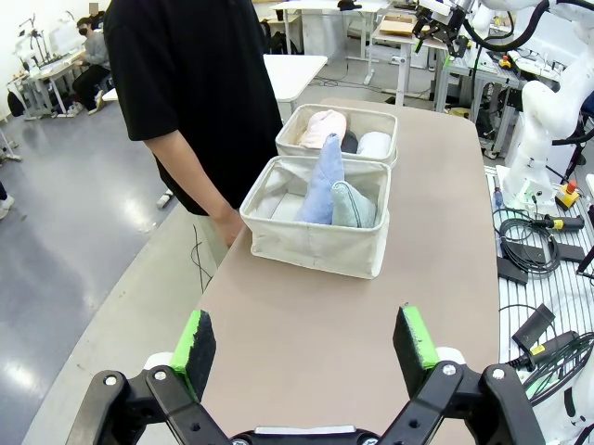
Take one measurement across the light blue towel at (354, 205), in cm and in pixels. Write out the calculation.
Real size ≈ 7.0 cm
Endpoints: (354, 187), (354, 226)
Size in the image = 226 - 187 = 39 px
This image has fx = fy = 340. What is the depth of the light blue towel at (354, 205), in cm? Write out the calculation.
Depth = focal length × real size / size in the image = 340 × 7.0 / 39 = 61.0 cm
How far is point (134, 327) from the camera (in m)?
1.569
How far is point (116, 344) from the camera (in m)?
1.500
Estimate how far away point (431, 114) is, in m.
1.130
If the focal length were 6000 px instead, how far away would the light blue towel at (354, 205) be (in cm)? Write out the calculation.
Depth = focal length × real size / size in the image = 6000 × 7.0 / 39 = 1076.9 cm
